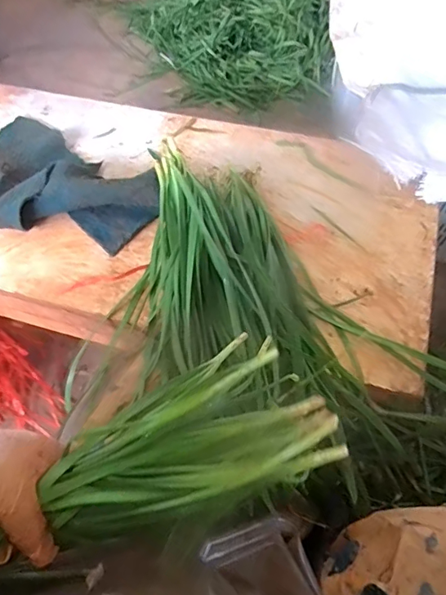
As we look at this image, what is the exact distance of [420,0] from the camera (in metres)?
0.88

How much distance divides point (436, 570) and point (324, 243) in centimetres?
40.4

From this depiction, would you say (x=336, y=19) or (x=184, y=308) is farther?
(x=336, y=19)

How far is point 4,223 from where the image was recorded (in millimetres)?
640

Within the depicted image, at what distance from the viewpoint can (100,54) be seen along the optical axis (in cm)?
156.5

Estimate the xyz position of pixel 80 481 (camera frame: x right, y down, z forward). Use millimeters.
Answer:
(-98, 127, 321)

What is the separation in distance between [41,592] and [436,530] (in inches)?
13.69

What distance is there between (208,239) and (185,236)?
2.8cm

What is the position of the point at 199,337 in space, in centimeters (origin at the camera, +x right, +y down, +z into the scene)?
(-2.6, 4.4, 52.4)

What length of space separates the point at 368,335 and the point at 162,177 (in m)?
0.33

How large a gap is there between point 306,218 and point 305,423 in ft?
1.44

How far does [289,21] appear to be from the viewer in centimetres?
130.1

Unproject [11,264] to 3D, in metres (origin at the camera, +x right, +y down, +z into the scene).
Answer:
(-0.293, -0.046, 0.649)

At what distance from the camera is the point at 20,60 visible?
5.210 feet

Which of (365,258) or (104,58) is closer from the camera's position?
(365,258)

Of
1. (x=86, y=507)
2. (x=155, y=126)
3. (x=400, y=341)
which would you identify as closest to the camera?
(x=86, y=507)

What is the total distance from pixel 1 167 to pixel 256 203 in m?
0.40

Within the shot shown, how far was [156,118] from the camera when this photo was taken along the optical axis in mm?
823

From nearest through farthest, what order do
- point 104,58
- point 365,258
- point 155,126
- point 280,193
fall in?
point 365,258, point 280,193, point 155,126, point 104,58

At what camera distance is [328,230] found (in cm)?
67.6

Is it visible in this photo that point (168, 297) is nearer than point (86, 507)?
No

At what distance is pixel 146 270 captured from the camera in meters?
0.63

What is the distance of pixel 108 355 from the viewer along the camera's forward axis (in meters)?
0.58
